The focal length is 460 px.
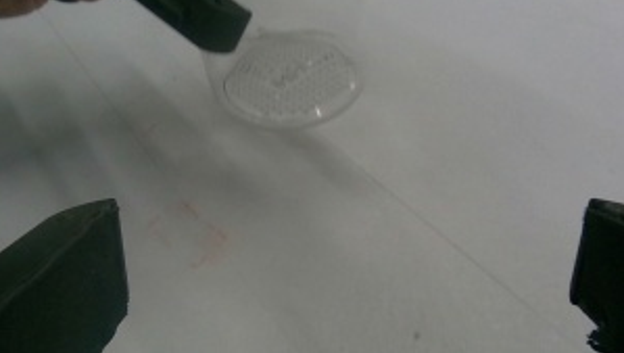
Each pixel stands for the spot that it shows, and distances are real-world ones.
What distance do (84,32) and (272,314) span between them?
329mm

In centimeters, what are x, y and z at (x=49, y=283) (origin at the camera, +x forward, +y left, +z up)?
(6.4, 3.8, -1.5)

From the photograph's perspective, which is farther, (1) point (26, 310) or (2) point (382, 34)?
(2) point (382, 34)

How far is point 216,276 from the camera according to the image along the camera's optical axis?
231mm

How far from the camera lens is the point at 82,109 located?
334mm

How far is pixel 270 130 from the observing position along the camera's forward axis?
0.298 metres

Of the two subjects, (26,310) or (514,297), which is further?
(514,297)

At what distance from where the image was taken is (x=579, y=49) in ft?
1.047

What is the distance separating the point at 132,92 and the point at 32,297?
1.006ft

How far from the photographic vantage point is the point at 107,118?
0.324 meters

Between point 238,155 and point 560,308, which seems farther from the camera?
point 238,155

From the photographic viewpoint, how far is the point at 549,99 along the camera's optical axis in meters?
0.290

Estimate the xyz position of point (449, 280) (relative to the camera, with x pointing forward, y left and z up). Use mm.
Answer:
(216, -66, -50)

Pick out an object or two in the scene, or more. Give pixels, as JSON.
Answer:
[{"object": "clear jar", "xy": [286, 51]}]

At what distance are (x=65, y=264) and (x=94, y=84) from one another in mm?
324

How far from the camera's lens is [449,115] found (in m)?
0.290

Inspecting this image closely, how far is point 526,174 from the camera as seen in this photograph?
0.831 ft

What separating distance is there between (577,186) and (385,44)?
171 mm
